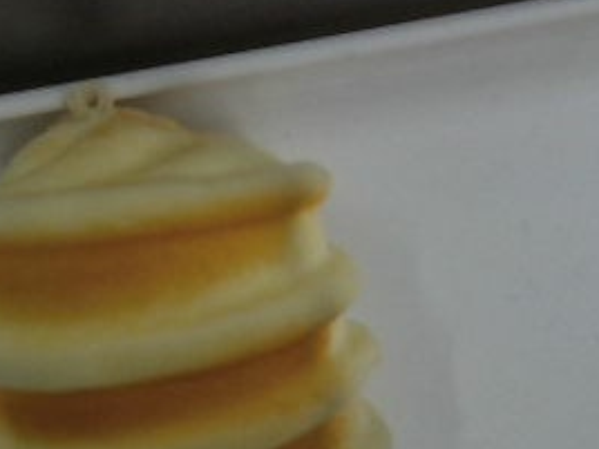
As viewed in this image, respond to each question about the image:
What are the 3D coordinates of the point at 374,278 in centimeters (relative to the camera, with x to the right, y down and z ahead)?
(1.3, 0.9, 18.5)

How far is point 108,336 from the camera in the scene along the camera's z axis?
0.137 meters

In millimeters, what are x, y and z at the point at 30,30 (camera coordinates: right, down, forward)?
(-42, -31, 163)

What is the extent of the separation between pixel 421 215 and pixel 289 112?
30mm

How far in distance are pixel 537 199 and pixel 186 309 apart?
0.245 feet

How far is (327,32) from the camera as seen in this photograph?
17.2 cm

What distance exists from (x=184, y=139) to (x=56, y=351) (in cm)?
3.6

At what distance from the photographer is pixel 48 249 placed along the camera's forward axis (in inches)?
5.35

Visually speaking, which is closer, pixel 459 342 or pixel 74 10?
pixel 74 10

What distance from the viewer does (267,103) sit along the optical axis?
172 millimetres

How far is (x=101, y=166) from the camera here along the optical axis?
0.143m

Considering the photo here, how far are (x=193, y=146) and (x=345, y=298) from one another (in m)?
0.031

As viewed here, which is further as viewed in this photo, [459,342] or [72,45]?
[459,342]

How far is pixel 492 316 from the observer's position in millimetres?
191

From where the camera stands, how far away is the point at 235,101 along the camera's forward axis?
0.170 meters

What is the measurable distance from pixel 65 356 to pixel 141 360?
0.010 meters

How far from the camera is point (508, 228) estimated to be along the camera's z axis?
0.613ft

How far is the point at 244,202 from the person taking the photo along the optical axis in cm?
13.9

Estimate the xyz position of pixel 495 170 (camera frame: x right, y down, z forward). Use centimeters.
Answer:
(3.3, -0.9, 18.3)

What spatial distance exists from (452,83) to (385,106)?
0.037ft
